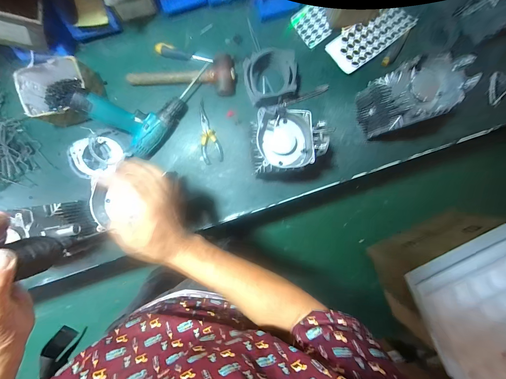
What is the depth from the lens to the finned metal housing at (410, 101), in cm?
52.7
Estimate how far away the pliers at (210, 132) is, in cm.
61.9
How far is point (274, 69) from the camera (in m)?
0.547
